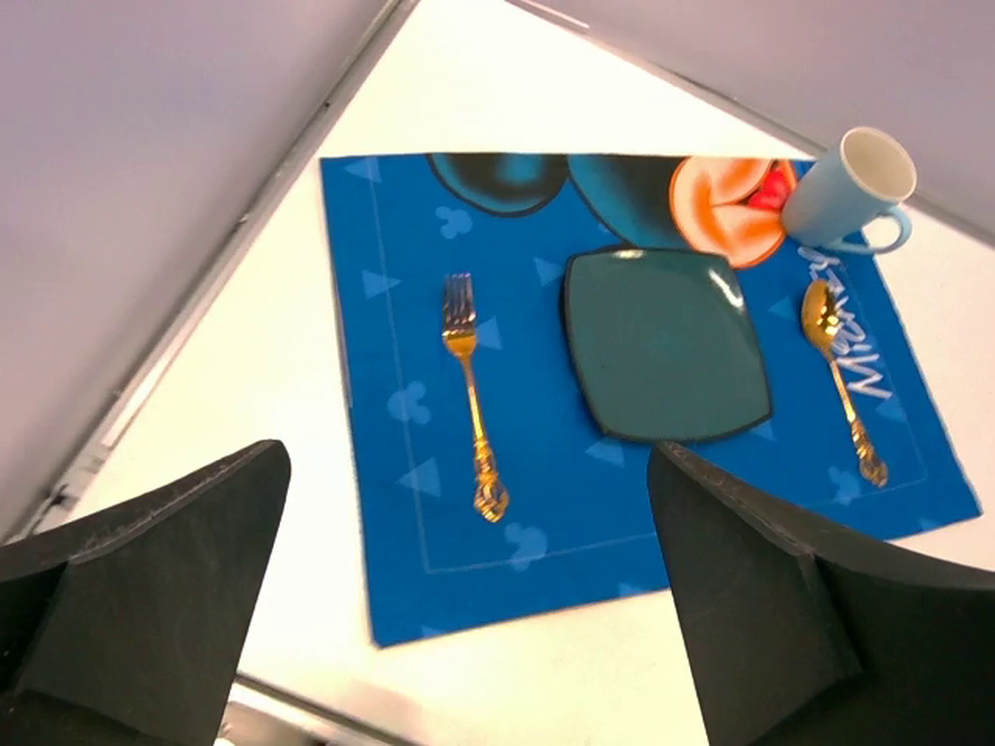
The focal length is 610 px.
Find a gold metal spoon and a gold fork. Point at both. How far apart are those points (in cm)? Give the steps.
Gold metal spoon: at (820, 322), depth ~ 58.8 cm
Gold fork: at (457, 299), depth ~ 52.2 cm
Gap in the image plane ~ 35.0 cm
Depth gap = 58.8 - 52.2 = 6.6 cm
Straight-line distance = sqrt(gap in the image plane**2 + depth gap**2) = sqrt(35.0**2 + 6.6**2) = 35.6 cm
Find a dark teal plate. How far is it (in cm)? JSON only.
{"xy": [664, 350], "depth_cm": 53.9}
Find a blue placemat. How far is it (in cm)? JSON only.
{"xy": [576, 540], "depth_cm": 47.3}
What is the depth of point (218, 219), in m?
0.50
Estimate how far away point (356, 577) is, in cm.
43.2
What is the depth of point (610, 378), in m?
0.52
